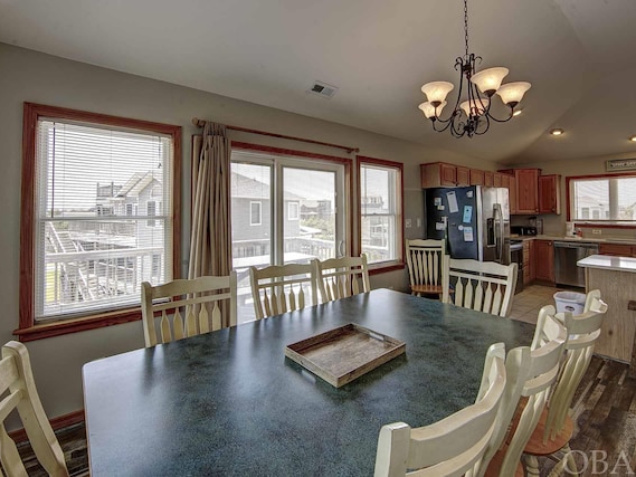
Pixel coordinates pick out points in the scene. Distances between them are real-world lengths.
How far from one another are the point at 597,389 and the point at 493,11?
3.22 m

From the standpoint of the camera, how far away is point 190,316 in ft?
5.23

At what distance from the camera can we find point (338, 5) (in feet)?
7.36

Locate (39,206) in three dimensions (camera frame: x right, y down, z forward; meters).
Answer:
(-1.83, -0.21, 1.96)

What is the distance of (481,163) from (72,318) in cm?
659

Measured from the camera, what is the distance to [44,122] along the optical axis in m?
1.96

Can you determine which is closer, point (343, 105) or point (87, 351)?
point (87, 351)

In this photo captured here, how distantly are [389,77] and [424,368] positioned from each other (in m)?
2.90

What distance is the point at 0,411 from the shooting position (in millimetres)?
727

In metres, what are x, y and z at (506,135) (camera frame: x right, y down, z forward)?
(3.13, -1.71, 5.32)

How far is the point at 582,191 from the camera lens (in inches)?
246

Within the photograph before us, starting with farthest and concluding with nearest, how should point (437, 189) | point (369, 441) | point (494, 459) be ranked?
point (437, 189)
point (494, 459)
point (369, 441)

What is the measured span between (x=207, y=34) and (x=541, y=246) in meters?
6.63

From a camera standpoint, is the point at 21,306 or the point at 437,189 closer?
the point at 21,306

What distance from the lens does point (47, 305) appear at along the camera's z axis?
1.99 m

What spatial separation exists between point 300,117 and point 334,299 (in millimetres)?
2044

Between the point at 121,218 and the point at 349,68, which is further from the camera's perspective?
the point at 349,68

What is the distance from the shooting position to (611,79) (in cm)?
433

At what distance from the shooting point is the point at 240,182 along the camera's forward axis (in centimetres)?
291

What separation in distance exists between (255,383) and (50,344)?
5.86 ft

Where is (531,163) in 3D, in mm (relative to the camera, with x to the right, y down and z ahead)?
(4463, -1570, 6722)

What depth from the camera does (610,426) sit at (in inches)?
81.6

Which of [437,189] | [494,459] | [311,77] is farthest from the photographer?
[437,189]
